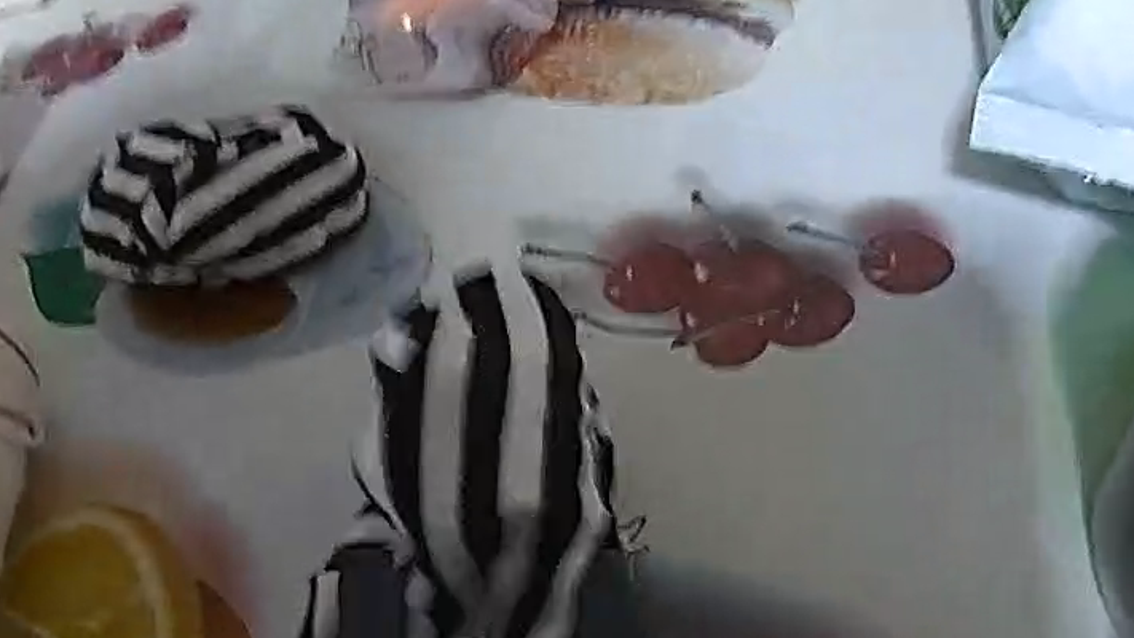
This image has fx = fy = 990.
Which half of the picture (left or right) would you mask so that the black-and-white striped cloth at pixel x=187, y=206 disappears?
Left.
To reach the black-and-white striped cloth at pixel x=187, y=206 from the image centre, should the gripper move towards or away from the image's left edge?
Towards.
